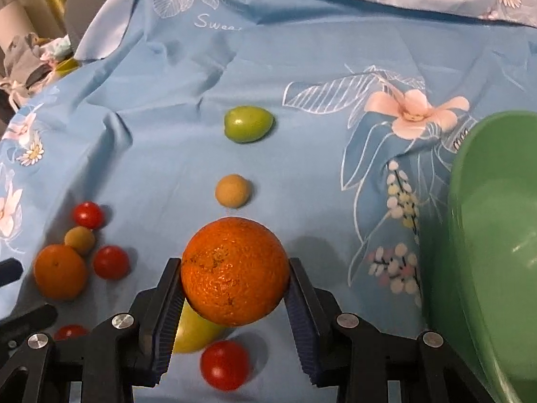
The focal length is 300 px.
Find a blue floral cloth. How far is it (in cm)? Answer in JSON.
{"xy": [332, 53], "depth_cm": 33.9}
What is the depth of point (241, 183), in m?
0.22
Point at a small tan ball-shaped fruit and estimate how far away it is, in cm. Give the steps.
Location: (232, 191)
Endpoints: (217, 183), (249, 199)
Span in the image = √((249 − 217)² + (199 − 183)²) = 36 px
Physical span ≈ 2.7 cm
Distance from the camera = focal length × physical span ÷ span in the image = 300 × 2.7 ÷ 36 = 22.5 cm
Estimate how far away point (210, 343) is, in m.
0.15
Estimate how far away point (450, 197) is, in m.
0.11
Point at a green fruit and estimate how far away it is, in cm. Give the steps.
Location: (249, 124)
Endpoints: (223, 124), (274, 124)
Span in the image = 274 − 223 = 51 px
Physical span ≈ 4.6 cm
Distance from the camera = focal length × physical span ÷ span in the image = 300 × 4.6 ÷ 51 = 27.1 cm
